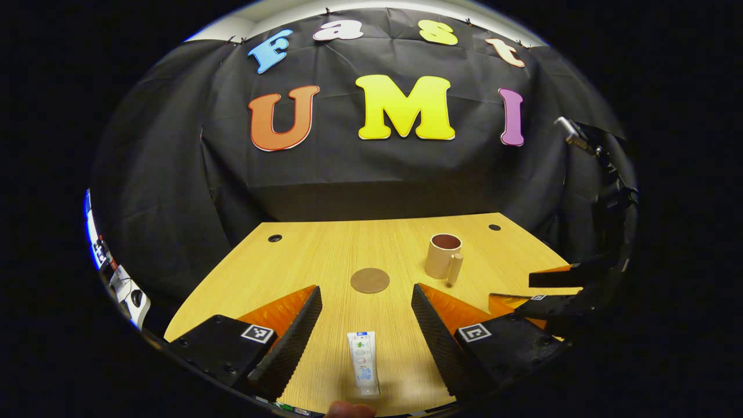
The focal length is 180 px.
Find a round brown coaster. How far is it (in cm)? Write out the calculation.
Location: (370, 279)
Endpoints: (350, 280), (389, 280)
Size in pixels = 389 - 350 = 39 px
Physical size ≈ 8.4 cm
Depth = focal length × physical size / size in pixels = 180 × 8.4 / 39 = 38.8 cm
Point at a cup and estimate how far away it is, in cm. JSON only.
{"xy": [444, 257], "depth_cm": 34.2}
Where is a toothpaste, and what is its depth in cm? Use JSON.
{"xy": [362, 344], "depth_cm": 21.8}
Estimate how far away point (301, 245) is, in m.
0.509
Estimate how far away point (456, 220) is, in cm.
65.3
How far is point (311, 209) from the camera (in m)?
0.672
